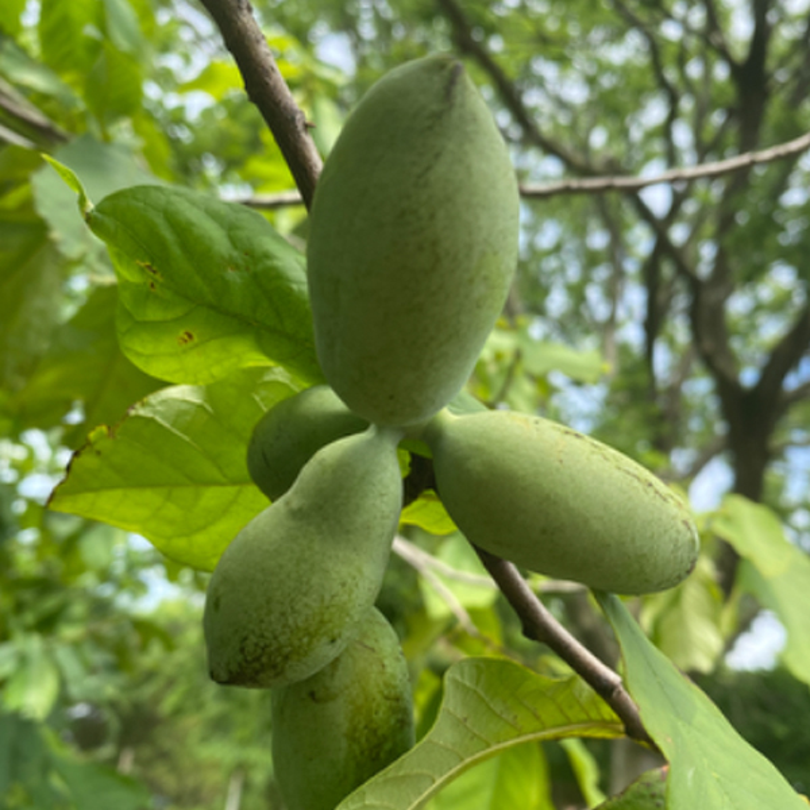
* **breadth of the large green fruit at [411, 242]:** 4.7 cm.
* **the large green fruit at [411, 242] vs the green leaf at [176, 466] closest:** The large green fruit.
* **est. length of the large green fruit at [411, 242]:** 8.5 cm.
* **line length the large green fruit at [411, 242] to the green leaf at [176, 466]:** 14.7 cm.
